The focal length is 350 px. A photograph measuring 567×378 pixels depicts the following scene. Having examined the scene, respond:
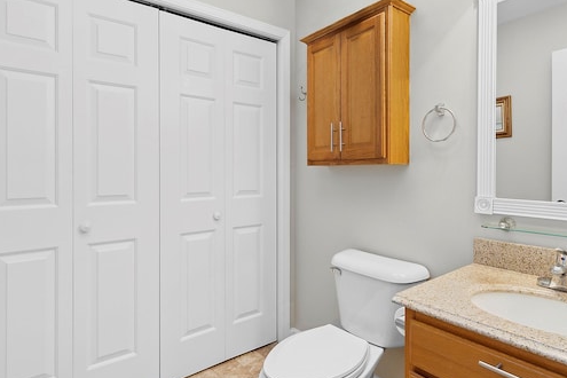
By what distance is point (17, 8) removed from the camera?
154 cm

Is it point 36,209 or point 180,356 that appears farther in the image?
point 180,356

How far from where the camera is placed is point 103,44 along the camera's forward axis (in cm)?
173

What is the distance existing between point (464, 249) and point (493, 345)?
63 cm

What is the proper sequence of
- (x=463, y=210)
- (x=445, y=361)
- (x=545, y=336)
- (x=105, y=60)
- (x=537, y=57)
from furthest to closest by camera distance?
(x=105, y=60) > (x=463, y=210) > (x=537, y=57) > (x=445, y=361) > (x=545, y=336)

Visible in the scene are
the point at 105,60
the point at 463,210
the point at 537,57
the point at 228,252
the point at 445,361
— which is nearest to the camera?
the point at 445,361

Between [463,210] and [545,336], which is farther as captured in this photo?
[463,210]

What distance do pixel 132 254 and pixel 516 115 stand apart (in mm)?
1857

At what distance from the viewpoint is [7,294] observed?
158 centimetres

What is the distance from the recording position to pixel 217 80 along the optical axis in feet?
6.74

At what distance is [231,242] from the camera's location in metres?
2.18

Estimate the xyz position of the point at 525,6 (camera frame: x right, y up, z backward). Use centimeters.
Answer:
(90, 68, -122)

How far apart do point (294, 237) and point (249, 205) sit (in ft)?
1.39

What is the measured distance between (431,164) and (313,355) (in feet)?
3.20

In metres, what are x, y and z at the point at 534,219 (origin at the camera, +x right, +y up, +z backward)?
(0.93, -0.11, -1.24)

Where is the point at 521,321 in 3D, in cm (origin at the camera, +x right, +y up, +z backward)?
(76, -42, -108)

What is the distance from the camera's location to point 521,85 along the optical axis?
124cm

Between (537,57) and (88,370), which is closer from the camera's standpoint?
(537,57)

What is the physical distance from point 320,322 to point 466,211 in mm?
1224

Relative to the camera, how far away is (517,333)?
32.2 inches

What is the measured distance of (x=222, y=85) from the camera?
6.80ft

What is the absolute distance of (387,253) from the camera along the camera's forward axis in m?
1.76

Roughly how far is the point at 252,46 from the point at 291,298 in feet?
5.58
